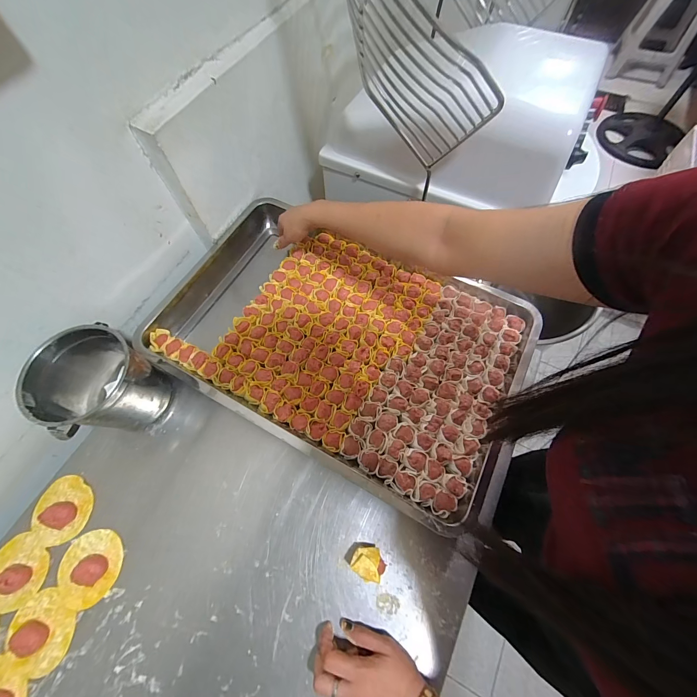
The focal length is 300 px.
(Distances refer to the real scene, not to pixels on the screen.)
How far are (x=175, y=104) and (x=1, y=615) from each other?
71.8cm

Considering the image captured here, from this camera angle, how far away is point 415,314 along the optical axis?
0.534 m

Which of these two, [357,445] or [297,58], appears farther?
[297,58]

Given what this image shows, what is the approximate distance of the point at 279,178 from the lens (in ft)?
2.191

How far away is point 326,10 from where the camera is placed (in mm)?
566

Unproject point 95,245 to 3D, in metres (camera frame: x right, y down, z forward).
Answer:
(-0.368, -0.150, 0.443)

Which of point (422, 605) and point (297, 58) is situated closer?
point (422, 605)

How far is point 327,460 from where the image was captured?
426mm

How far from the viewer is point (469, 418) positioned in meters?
0.461

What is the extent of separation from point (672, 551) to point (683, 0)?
2.884m

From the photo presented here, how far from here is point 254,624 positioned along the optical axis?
0.391m

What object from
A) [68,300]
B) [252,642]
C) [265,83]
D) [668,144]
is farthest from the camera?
[668,144]

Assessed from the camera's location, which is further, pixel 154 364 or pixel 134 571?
pixel 154 364

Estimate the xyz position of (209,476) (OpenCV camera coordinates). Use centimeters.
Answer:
(-21.3, 19.6, 46.8)

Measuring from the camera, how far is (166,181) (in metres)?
0.474

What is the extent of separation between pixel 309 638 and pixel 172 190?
667 millimetres

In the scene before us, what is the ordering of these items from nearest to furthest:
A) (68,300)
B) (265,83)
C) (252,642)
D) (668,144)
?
(252,642)
(68,300)
(265,83)
(668,144)

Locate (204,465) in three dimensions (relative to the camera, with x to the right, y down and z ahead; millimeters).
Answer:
(-224, 182, 476)

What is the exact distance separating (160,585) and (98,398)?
1.006 ft

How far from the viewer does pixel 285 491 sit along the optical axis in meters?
0.454

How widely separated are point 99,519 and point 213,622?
8.63 inches

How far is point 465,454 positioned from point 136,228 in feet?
1.994

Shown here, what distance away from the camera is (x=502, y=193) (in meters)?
0.540
